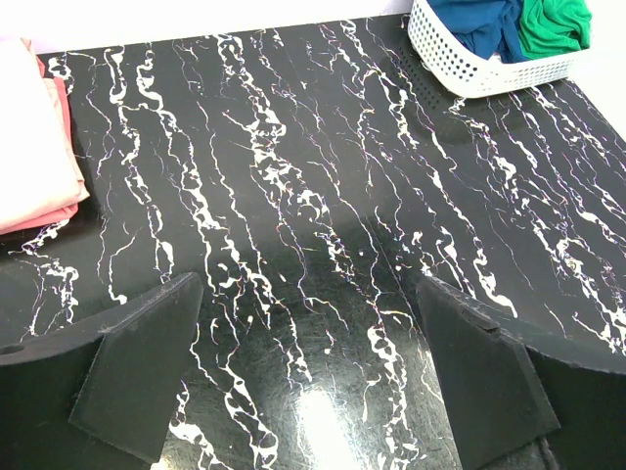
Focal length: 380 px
### Which has the larger distance to the camera, the white basket near (469, 70) or the point at (404, 348)? Reply in plain English.
I think the white basket near (469, 70).

### For this image, is the point at (204, 74) less than 800 millimetres away from the camera? (yes/no)
yes

### Give me the range from the camera to the point at (503, 81). (in millimeters) A rough figure will do. Reply in plain English.
It's roughly 592 millimetres from the lens.

### How much distance lies between the point at (404, 348) and the white basket near (469, 70), point to point in millimeters? A rough figure will do. Reply in plain English.
I get 413 millimetres.

### how far away is the point at (456, 200) from the camera in this shot
(in millimeters) A rough figure will do. Reply in plain English.
Estimated at 531 millimetres.

### What's the camera depth reading for the point at (361, 142) in millimeters? A rough figure will do. Reply in plain English.
Roughly 547 millimetres.

### Give me the depth of the point at (424, 39). (in millimeters) A rough figure will do. Reply in plain English.
Close to 604 millimetres.

